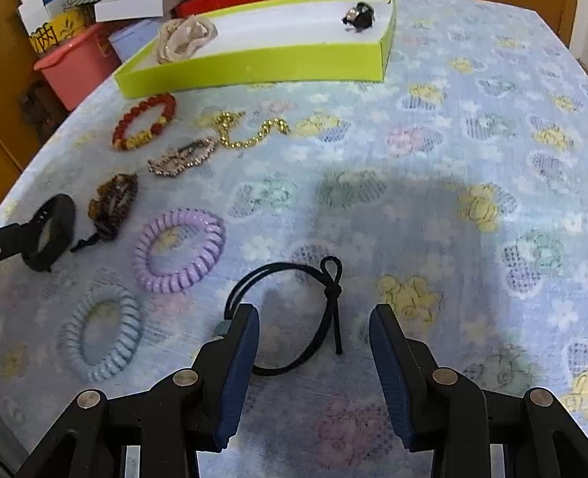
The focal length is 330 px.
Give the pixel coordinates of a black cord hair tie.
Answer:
[284,279]

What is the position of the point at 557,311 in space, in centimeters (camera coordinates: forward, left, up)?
(10.9, -11.4, -3.3)

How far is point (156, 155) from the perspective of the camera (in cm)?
23.3

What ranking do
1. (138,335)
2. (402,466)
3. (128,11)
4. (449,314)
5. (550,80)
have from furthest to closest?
(128,11) → (550,80) → (138,335) → (449,314) → (402,466)

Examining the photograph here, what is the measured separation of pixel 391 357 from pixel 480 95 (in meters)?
0.209

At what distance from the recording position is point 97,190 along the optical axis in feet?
0.713

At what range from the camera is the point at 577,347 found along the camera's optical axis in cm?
9.7

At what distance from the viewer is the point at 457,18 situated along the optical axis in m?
0.286

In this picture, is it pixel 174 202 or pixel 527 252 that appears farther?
pixel 174 202

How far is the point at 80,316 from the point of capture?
15.8cm

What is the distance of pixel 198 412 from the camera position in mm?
70

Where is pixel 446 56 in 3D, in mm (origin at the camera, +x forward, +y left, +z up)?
(236, -132, 160)

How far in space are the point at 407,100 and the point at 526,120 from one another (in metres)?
0.086

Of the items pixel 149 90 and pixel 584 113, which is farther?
pixel 149 90

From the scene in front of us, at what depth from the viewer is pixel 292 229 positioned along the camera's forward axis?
166 mm

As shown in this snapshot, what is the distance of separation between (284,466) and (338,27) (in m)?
0.370

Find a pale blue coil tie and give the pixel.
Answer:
(104, 332)

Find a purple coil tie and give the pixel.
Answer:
(178, 250)

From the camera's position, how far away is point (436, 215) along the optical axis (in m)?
0.151

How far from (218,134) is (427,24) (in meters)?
0.254
